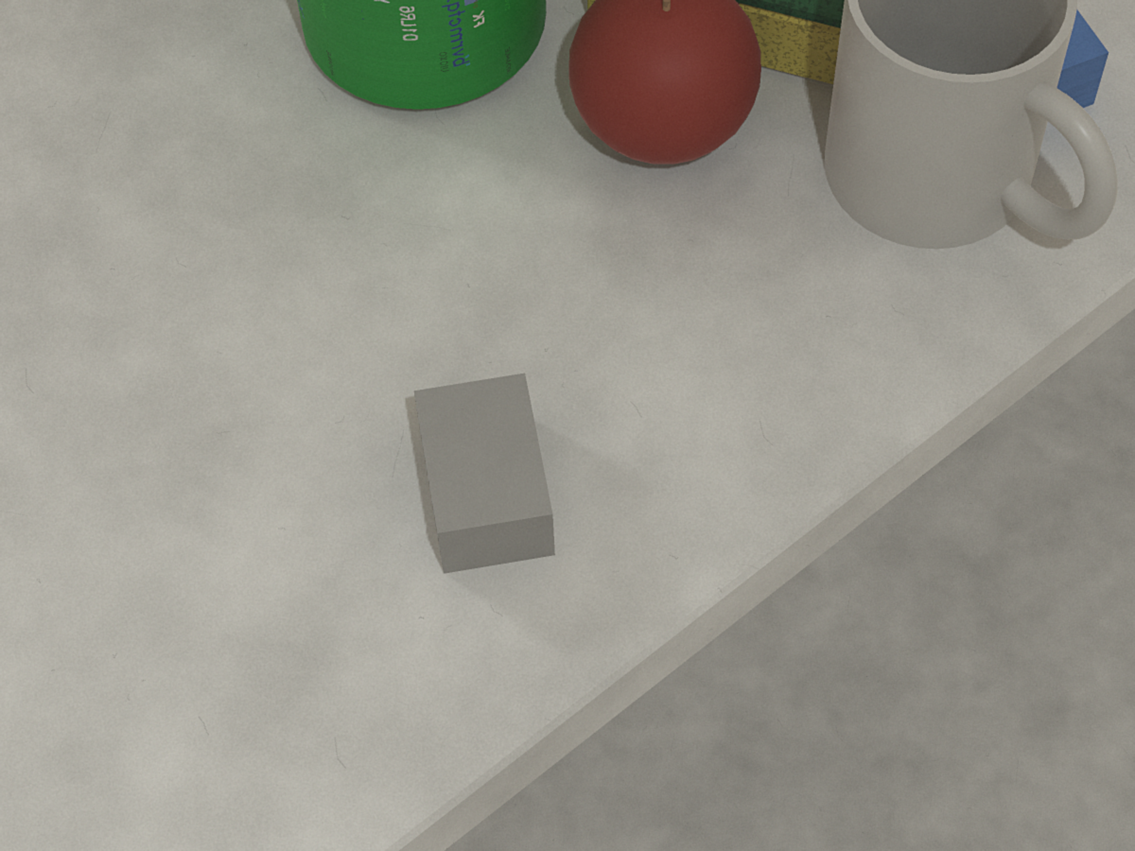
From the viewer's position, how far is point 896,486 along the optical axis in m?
0.72

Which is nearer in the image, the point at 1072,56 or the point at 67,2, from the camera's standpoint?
the point at 1072,56

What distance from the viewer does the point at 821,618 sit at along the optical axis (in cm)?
155.9

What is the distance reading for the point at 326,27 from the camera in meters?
0.75

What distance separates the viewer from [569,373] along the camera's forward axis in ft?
2.36

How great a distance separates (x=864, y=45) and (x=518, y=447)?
162mm

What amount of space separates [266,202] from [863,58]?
0.21 metres

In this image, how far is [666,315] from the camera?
729 millimetres

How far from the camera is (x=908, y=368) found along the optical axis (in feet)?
2.35

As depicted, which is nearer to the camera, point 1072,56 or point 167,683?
point 167,683

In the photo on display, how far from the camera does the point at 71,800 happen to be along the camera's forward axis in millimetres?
647

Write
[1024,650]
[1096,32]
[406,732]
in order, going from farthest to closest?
[1024,650], [1096,32], [406,732]

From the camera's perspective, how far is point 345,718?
65.9 centimetres

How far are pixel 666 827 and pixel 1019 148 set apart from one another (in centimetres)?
85.9

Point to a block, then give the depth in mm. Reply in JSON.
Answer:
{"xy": [485, 473], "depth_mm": 670}

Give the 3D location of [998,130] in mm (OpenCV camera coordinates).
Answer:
(134, -92, 689)

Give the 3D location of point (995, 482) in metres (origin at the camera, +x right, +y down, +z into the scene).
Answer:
(0.311, 0.042, 1.611)

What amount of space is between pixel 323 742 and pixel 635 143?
22.2 centimetres
